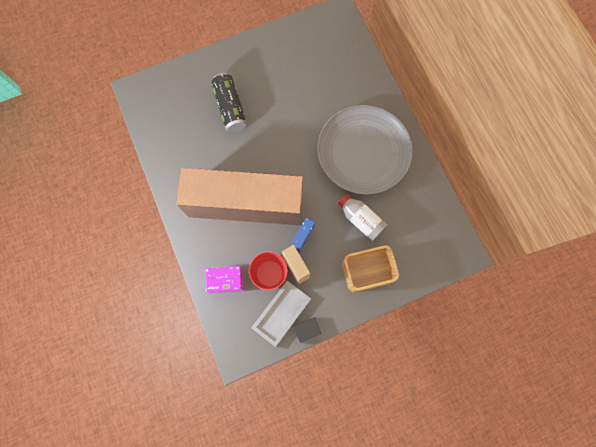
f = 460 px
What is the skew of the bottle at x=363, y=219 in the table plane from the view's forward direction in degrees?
about 46 degrees
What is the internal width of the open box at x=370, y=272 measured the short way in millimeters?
about 70 millimetres
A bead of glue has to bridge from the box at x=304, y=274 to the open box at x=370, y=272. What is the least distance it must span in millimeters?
about 79 millimetres
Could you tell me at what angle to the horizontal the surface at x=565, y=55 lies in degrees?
about 90 degrees
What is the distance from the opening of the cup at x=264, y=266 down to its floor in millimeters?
about 56 millimetres
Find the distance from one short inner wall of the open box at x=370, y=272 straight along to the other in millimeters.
about 96 millimetres
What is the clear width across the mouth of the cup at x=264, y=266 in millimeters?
about 79 millimetres
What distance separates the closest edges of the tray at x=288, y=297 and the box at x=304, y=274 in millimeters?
about 10 millimetres
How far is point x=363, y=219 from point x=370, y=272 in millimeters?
about 121 millimetres
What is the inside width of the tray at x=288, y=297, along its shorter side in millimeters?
about 51 millimetres
